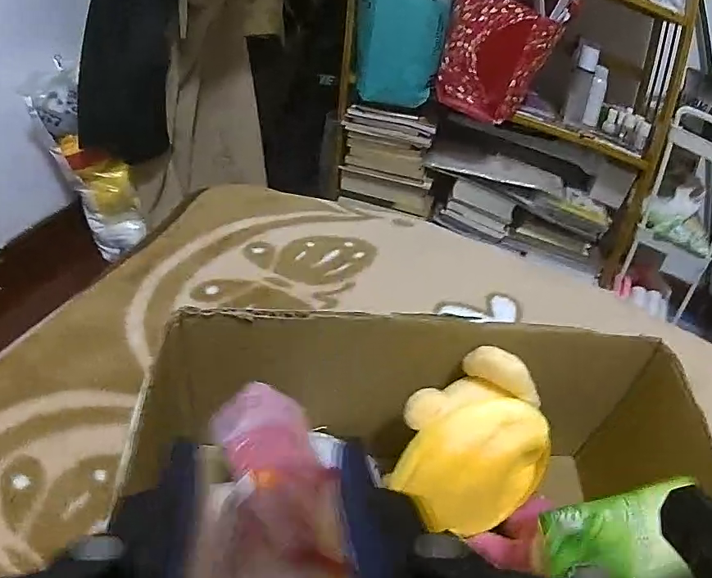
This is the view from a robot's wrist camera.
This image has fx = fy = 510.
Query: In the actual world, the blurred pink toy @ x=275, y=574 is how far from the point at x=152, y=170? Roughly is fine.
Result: 105cm
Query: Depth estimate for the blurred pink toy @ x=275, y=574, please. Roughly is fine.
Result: 9cm
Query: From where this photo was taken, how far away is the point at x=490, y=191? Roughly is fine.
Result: 109cm
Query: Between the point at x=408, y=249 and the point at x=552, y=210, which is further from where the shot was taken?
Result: the point at x=552, y=210
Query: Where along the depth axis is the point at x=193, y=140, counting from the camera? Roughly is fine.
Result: 103cm
